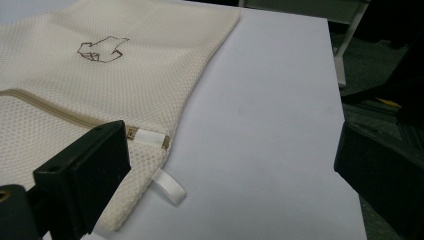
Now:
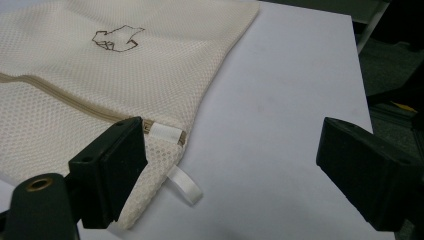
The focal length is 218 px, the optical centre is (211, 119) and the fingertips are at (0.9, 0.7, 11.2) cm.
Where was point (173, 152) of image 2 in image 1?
[157, 156]
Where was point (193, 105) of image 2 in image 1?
[176, 110]
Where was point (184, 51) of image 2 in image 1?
[167, 59]
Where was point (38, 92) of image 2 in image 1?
[25, 105]
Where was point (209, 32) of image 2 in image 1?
[191, 40]
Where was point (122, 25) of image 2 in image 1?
[107, 36]
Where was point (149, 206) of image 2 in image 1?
[135, 208]
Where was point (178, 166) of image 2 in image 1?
[162, 169]
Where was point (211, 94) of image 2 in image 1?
[193, 99]
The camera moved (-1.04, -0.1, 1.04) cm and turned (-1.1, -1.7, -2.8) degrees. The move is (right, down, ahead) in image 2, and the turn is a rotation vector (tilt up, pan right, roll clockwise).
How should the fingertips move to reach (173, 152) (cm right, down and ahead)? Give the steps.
Match in image 1: (157, 156)
Lens distortion: small
With the camera's turn undone = (157, 156) rotated by (1.1, 1.7, 2.8) degrees = (162, 149)
Shift in x = 162 - 173 = -11 px
Pixels from centre = 162 - 211 = -49 px
Depth = (focal length * move right - pixels from centre * move ahead) / shift = (218 * (-1.04) - (-49) * 1.04) / (-11) = (-226.72 - (-50.96)) / (-11) = -175.76 / (-11) = 16.0 cm
Right of the camera = (x - centre x) * depth / focal length = (173 - 211) * 16.0 / 218 = -2.8 cm
Down from the camera = (y - centre y) * depth / focal length = (152 - 119) * 16.0 / 218 = 2.4 cm
Offset = (right, down, depth) - fingertips = (-2.8, 2.4, 16.0) - (0.9, 0.7, 11.2) = (-3.7, 1.7, 4.8) cm
Would the fingertips close on that exact spot? no
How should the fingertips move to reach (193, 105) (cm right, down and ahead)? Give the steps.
Match in image 1: (176, 110)
Lens distortion: small
With the camera's turn undone = (176, 110) rotated by (1.1, 1.7, 2.8) degrees = (183, 104)
Shift in x = 183 - 193 = -10 px
Pixels from centre = 183 - 211 = -28 px
Depth = (focal length * move right - pixels from centre * move ahead) / shift = (218 * (-1.04) - (-28) * 1.04) / (-10) = (-226.72 - (-29.12)) / (-10) = -197.6 / (-10) = 19.8 cm
Right of the camera = (x - centre x) * depth / focal length = (193 - 211) * 19.8 / 218 = -1.6 cm
Down from the camera = (y - centre y) * depth / focal length = (105 - 119) * 19.8 / 218 = -1.3 cm
Offset = (right, down, depth) - fingertips = (-1.6, -1.3, 19.8) - (0.9, 0.7, 11.2) = (-2.5, -2.0, 8.6) cm
Would the fingertips close on that exact spot? no
